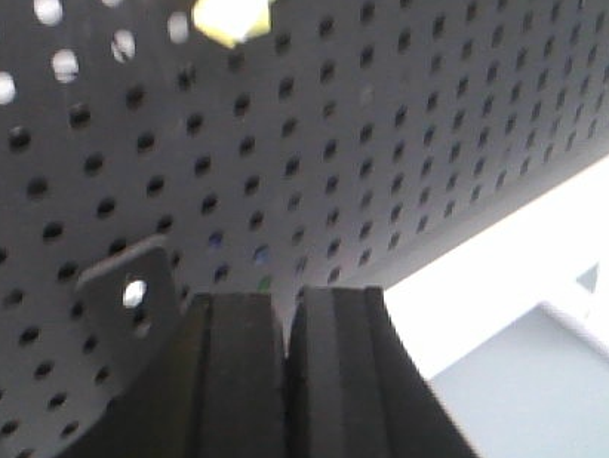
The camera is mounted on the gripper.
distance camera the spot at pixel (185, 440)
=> Approximately 7.6 cm
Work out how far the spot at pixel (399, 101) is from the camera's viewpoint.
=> Approximately 26.1 cm
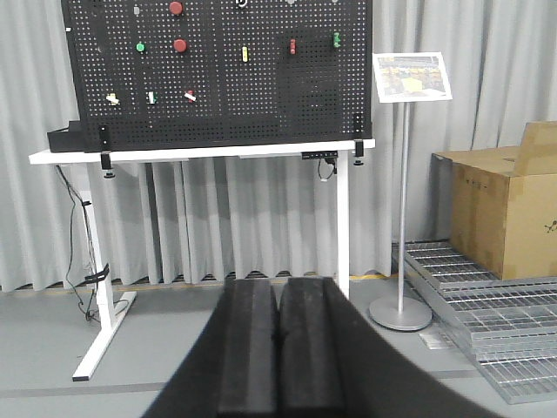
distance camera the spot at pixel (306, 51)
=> Approximately 143.7 cm
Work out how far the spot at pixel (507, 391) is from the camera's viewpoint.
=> Approximately 143.5 cm
